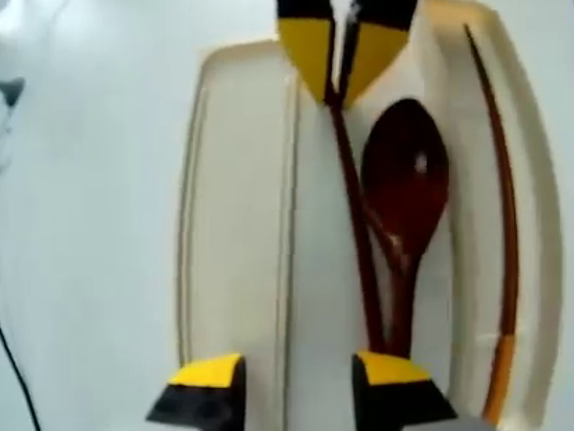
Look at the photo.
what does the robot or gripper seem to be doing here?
it seems to be picking up or putting down a chopstick at a utensil case.

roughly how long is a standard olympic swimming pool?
50 metres

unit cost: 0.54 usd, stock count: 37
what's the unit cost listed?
the unit cost is 0.54 usd.

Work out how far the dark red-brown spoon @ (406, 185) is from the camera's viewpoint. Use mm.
about 114 millimeters

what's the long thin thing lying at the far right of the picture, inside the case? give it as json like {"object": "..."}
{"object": "chopstick"}

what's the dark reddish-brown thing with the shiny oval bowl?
a spoon

